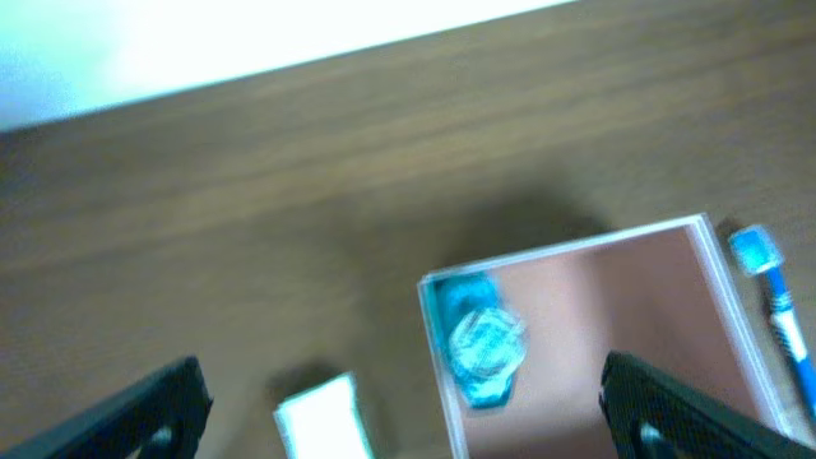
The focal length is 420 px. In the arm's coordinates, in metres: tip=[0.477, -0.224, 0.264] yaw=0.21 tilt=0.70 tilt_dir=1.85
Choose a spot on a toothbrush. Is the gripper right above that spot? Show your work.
Toothbrush: at (757, 254)
Going straight down, the gripper lands at: (423, 344)
Gap right in the image ≈ 0.281 m
Gap up in the image ≈ 0.075 m
Image right, in the arm's axes = (cos(yaw), sin(yaw)) = (cos(0.21), sin(0.21)) = (0.978, 0.208)
Image up, in the arm's axes = (-sin(yaw), cos(yaw)) = (-0.208, 0.978)
Move = gap right * image right + gap up * image up = 0.281 * (0.978, 0.208) + 0.075 * (-0.208, 0.978) = (0.259, 0.132) m
Target = tip + move = (0.477, -0.224) + (0.259, 0.132) = (0.736, -0.092) m
Length of the move = sqrt(0.259^2 + 0.132^2) = 0.291 m
Lined up (within 0.02 m)? 0.291 >= 0.02, so no
